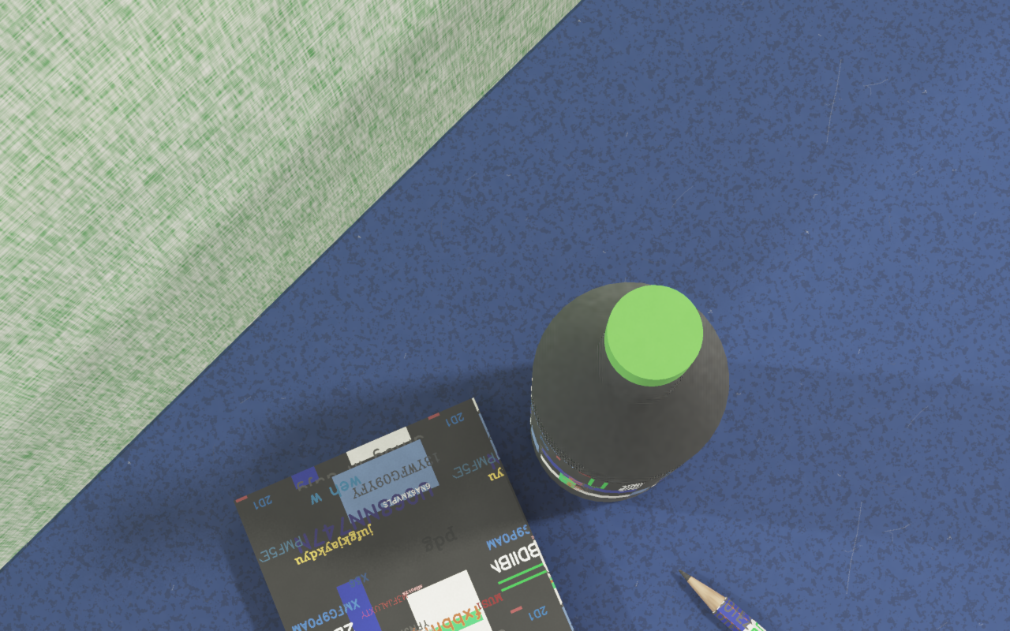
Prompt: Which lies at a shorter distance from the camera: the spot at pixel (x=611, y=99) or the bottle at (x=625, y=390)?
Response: the bottle at (x=625, y=390)

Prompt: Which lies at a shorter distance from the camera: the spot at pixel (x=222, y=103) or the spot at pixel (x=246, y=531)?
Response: the spot at pixel (x=246, y=531)

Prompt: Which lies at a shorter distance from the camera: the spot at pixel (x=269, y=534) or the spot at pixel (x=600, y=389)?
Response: the spot at pixel (x=600, y=389)

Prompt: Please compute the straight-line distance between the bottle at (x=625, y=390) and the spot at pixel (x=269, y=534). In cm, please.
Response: 28.9 cm

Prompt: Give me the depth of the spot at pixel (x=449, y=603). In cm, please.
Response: 75.1 cm

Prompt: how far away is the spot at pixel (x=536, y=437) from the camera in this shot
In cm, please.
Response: 69.3 cm

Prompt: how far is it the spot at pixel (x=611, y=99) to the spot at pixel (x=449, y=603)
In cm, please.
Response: 27.1 cm

